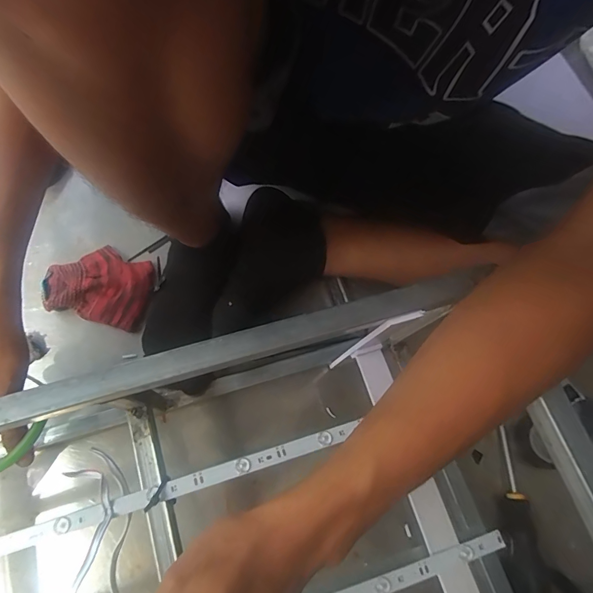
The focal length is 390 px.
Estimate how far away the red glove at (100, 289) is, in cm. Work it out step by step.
Opposite edges: (47, 271), (150, 298)
Actual size ~ 13.5 cm
Size in pixels = sqrt((150 - 47)**2 + (298 - 271)**2) = 106 px
Depth = focal length * actual size / size in pixels = 390 * 13.5 / 106 = 49.7 cm
